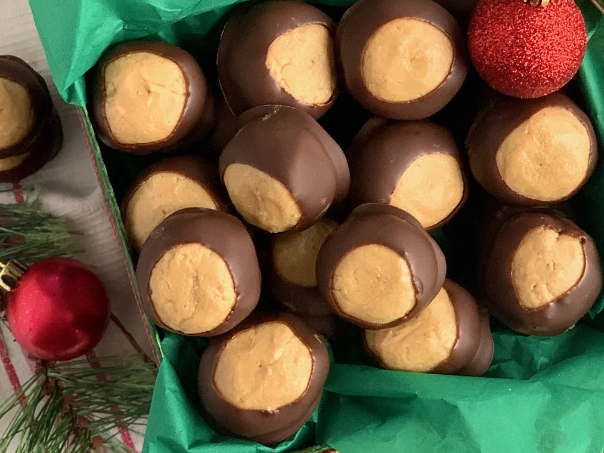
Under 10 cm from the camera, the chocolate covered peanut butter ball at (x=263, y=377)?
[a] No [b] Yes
a
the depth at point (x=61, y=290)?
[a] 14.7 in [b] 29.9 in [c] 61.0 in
a
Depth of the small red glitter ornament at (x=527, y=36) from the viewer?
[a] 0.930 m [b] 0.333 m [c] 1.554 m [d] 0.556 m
b
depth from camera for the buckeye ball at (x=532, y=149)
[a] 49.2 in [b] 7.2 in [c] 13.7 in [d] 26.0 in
c
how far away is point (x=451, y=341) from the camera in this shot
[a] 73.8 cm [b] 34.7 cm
b
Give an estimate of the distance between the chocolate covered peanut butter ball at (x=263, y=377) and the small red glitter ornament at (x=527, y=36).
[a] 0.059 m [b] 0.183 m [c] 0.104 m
c
